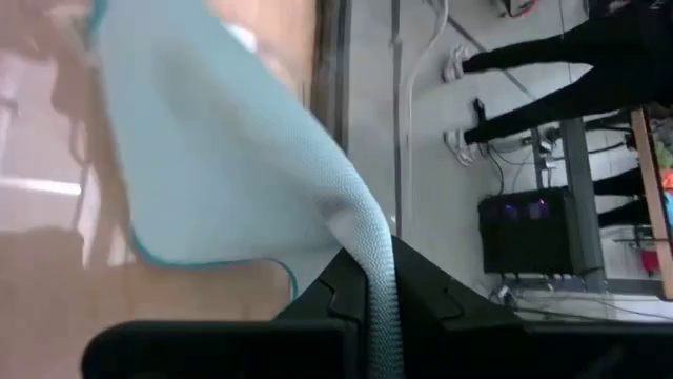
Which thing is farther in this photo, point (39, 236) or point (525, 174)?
point (525, 174)

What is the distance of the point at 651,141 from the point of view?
1688 millimetres

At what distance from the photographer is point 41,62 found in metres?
0.15

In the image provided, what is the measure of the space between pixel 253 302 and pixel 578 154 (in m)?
2.33

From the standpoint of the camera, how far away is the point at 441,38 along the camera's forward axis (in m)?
2.18

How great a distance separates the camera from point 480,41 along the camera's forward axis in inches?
99.53

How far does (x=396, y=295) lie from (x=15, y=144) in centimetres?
16.4

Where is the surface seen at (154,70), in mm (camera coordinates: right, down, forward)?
(-84, -56, 156)

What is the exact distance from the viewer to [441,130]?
6.593 feet

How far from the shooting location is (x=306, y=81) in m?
0.25

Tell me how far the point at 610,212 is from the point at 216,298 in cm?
265.1

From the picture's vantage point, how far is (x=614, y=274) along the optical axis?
7.431ft

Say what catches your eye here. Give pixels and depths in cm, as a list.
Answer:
- light blue towel [363, 225]: 9.0 cm

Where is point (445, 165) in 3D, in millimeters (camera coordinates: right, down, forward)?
(630, -150, 1986)

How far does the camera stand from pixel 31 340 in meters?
0.13

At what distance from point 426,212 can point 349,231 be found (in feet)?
5.78

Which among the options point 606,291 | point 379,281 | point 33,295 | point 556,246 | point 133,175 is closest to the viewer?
point 379,281

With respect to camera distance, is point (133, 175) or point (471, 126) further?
point (471, 126)
